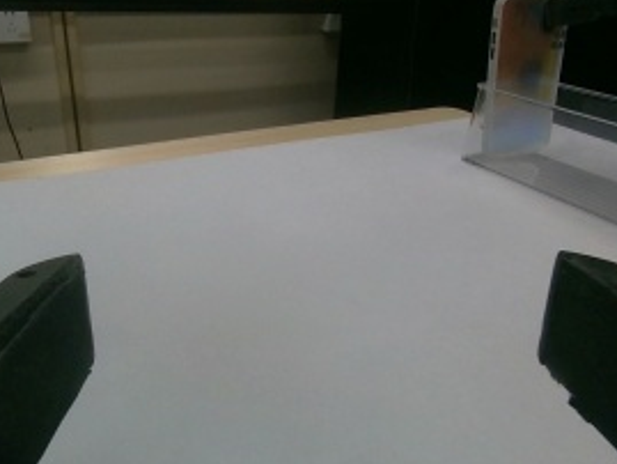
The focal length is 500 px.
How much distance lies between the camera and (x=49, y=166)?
1.458 ft

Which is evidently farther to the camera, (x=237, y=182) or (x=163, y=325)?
(x=237, y=182)

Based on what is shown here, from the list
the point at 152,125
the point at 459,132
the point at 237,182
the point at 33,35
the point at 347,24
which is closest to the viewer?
the point at 237,182

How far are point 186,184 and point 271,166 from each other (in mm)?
83

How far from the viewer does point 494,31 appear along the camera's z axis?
460 mm

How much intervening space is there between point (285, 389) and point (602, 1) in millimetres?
423

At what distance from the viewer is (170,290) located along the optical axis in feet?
0.883

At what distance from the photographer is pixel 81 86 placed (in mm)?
1389

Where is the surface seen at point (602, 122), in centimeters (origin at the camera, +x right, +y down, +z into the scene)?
(22.2, -8.3, 39.8)

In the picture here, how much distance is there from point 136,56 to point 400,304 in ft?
4.645

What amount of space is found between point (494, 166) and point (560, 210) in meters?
0.079

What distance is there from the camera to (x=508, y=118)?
0.455 m

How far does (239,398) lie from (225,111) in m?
1.623

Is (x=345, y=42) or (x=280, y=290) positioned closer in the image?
(x=280, y=290)

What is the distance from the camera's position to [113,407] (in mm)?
198

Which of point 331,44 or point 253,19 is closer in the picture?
point 253,19

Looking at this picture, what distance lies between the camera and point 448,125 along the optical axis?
0.592 metres

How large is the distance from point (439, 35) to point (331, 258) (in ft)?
3.747

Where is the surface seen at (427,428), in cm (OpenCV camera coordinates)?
(4.9, 8.2, 21.1)

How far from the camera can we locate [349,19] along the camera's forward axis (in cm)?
143.5

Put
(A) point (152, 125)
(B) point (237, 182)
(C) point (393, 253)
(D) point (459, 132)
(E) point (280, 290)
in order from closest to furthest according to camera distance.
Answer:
(E) point (280, 290) → (C) point (393, 253) → (B) point (237, 182) → (D) point (459, 132) → (A) point (152, 125)

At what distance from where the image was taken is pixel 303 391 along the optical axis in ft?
0.719

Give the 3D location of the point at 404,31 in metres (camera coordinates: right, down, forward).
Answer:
(0.251, -0.530, 1.350)
